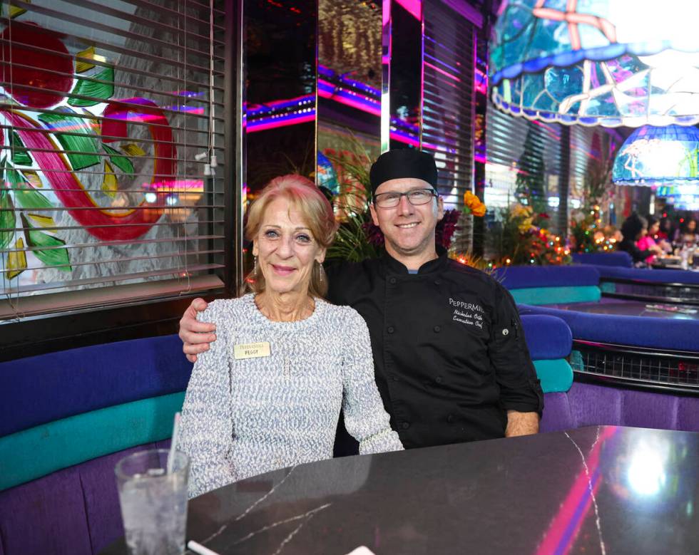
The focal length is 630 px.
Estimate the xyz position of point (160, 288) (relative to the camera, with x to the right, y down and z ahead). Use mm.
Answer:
(-737, 42, 2443)

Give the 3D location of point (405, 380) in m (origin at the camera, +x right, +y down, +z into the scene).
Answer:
(0.19, 0.35, 2.12)

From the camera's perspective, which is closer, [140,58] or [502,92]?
[140,58]

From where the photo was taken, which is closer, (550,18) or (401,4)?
(550,18)

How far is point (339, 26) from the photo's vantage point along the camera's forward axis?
3.72m

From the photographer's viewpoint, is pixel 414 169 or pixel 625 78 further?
pixel 625 78

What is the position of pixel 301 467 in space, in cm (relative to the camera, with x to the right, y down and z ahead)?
(-10, 38, 126)

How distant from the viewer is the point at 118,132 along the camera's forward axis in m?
2.33

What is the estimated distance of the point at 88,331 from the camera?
214cm

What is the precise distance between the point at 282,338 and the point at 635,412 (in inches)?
90.8

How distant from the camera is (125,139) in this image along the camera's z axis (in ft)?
7.21

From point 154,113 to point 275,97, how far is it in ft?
2.49

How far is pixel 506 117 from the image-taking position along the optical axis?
750 cm

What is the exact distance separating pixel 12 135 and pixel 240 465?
121 centimetres

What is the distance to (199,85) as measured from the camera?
2613 millimetres

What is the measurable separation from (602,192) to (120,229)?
9.85 meters

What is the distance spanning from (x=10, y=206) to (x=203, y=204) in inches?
34.6

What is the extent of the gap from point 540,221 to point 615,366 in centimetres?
425

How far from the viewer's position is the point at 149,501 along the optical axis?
2.56 ft

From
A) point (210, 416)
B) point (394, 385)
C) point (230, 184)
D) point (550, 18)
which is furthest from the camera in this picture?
point (550, 18)

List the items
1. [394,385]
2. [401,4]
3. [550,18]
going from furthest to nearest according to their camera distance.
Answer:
[401,4] > [550,18] > [394,385]

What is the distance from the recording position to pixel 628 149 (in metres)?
4.84

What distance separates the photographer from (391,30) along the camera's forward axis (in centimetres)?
429
